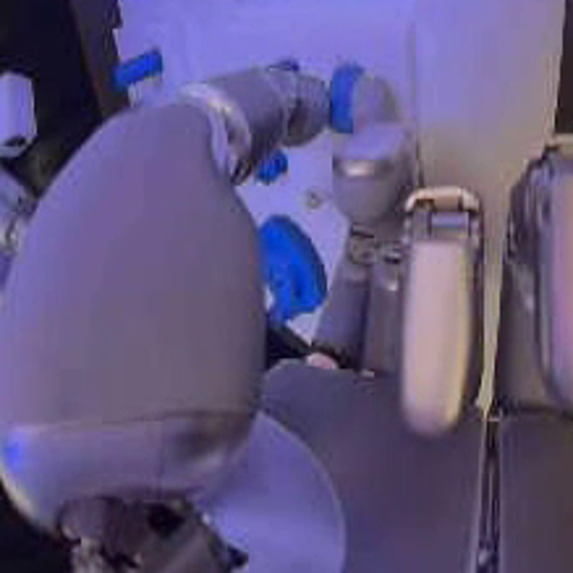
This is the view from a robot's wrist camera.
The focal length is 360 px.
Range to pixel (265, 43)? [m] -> 0.153 metres.
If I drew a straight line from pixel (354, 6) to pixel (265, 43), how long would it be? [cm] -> 5.6 centimetres.
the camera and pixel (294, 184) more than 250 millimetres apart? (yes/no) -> No.
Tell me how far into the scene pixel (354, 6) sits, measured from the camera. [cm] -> 11.2 centimetres.
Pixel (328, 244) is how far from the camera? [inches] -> 7.9 inches.
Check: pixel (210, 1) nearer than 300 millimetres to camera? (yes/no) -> Yes.
